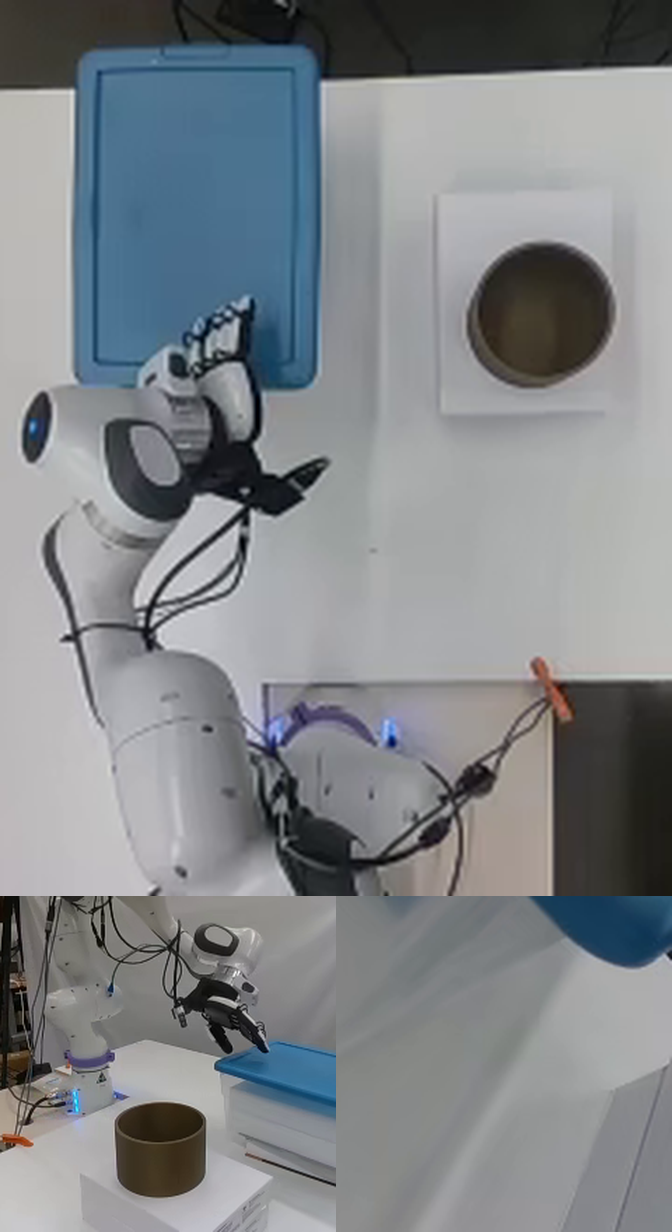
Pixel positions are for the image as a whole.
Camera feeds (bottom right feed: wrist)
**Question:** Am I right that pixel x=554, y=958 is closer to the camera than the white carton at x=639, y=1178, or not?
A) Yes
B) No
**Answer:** B

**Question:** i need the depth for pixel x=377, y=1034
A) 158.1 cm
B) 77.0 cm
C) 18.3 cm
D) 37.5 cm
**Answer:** D

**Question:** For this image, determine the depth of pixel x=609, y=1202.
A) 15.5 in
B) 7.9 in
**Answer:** A

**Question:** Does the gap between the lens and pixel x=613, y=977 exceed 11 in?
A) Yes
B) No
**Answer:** A

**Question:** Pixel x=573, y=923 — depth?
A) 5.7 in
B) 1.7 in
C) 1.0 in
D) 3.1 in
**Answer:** A

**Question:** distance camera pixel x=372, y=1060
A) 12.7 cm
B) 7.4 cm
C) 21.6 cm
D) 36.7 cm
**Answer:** D

